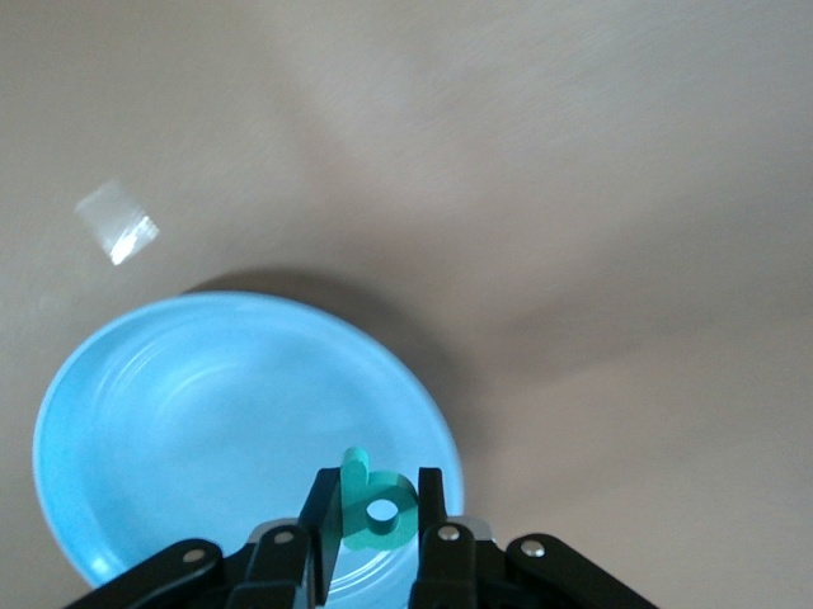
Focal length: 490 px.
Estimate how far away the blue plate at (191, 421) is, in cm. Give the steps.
Actual size ~ 18.0 cm
Opposite edges: (34, 462), (420, 384)
Size in pixels = sqrt((420 - 34)**2 + (462 - 384)**2) = 394 px
Depth = focal length * actual size / size in pixels = 490 * 18.0 / 394 = 22.4 cm
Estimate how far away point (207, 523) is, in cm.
25.4
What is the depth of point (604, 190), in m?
0.204
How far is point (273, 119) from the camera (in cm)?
20.0
